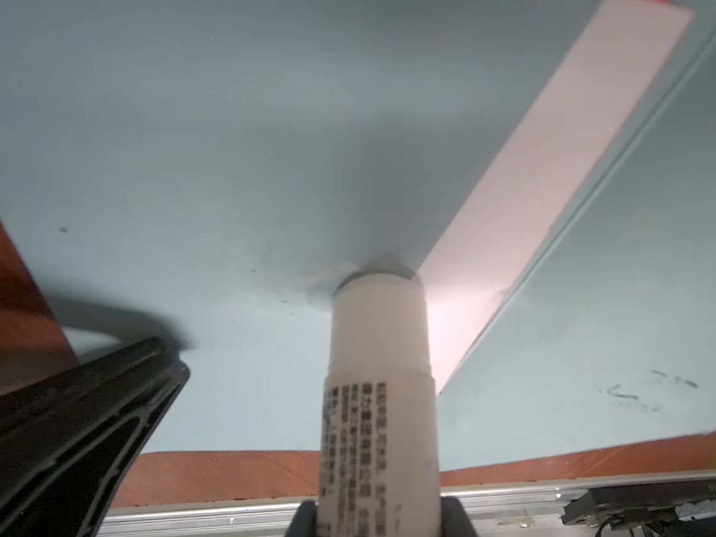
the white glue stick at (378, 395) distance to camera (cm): 8.8
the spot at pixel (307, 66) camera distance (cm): 6.5
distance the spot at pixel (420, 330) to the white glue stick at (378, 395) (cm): 1.9
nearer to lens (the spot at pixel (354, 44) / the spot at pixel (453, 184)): spot at pixel (354, 44)
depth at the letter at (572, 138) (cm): 7.7
